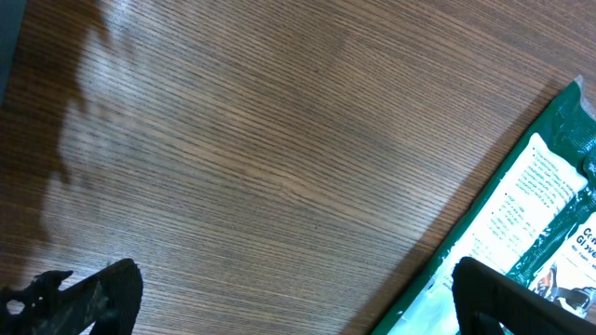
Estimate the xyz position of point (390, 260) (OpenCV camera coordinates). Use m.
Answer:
(0.059, 0.059, 0.195)

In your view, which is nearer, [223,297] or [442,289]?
[223,297]

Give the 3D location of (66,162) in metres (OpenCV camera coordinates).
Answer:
(-0.118, -0.003, 0.151)

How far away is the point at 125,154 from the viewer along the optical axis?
0.156 meters

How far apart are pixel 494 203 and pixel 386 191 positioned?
80 mm

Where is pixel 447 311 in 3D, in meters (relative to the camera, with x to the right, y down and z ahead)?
(0.100, 0.096, 0.202)

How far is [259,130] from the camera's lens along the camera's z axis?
0.167 meters

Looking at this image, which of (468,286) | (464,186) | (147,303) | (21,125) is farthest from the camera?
(464,186)

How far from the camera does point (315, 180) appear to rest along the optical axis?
0.178m

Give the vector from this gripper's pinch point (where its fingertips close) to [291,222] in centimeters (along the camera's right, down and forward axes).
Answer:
(-0.4, -0.2, 8.3)

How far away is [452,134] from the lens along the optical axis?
0.190 metres

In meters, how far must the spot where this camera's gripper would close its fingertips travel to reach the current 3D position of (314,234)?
0.088

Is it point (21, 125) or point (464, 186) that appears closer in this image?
point (21, 125)

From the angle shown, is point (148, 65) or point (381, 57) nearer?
point (148, 65)

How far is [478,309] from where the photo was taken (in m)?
0.080

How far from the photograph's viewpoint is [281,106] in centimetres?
16.8

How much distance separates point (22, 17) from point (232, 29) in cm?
9.5

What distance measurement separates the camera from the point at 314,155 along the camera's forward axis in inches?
6.90

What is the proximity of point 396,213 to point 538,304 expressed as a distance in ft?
0.406

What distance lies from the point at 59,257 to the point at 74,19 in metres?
0.120

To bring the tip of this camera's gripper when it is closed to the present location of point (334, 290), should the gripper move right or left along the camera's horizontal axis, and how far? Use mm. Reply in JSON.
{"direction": "right", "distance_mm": 23}

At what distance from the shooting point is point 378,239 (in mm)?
191

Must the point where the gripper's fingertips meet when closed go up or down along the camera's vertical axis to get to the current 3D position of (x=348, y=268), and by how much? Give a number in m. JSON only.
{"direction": "down", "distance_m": 0.029}

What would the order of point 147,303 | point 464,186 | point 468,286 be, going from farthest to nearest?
1. point 464,186
2. point 147,303
3. point 468,286

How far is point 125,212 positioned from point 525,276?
10.32 inches

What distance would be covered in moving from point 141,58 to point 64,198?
3.23 inches

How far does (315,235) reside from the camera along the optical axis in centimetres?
18.3
